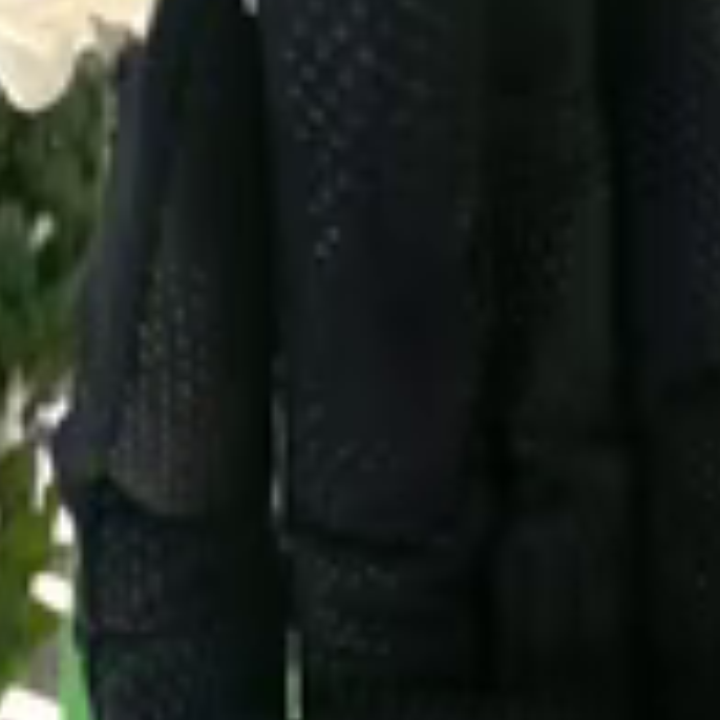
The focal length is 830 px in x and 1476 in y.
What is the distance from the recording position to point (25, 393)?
2949 mm

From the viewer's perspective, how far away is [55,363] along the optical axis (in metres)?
2.910

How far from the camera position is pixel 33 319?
9.246ft

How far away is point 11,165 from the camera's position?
9.255ft

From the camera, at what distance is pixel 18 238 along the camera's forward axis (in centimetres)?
274.3
